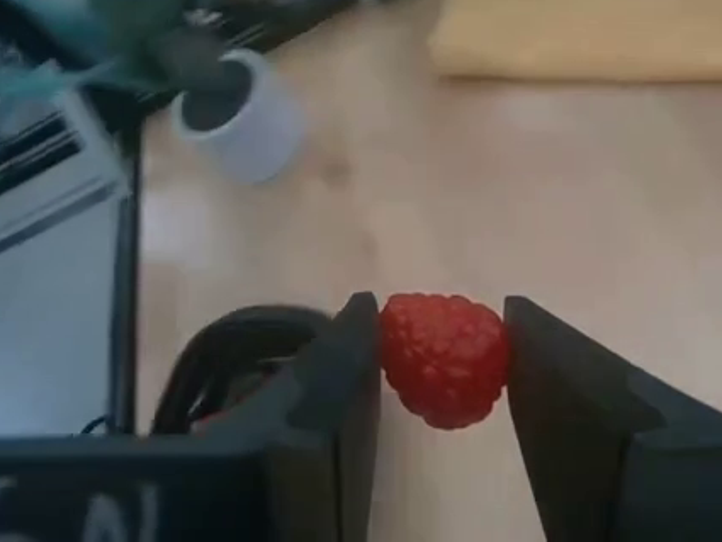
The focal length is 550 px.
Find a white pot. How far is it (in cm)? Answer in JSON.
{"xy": [250, 143], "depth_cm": 47.0}
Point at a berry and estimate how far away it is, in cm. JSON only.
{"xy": [442, 332], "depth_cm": 10.0}
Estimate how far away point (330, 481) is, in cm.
5.3
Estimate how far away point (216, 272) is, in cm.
48.7
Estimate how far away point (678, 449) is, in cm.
5.4
